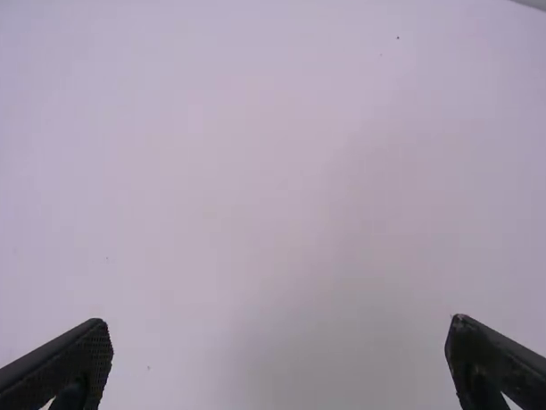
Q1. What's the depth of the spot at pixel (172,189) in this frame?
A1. Somewhere near 8.4 in.

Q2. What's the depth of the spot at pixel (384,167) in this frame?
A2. Somewhere near 8.0 in.

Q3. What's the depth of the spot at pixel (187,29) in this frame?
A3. Somewhere near 9.7 in.

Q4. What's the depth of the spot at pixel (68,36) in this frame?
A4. Somewhere near 10.1 in.

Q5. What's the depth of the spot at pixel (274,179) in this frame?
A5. Somewhere near 8.2 in.

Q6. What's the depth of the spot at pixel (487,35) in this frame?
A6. Somewhere near 8.8 in.

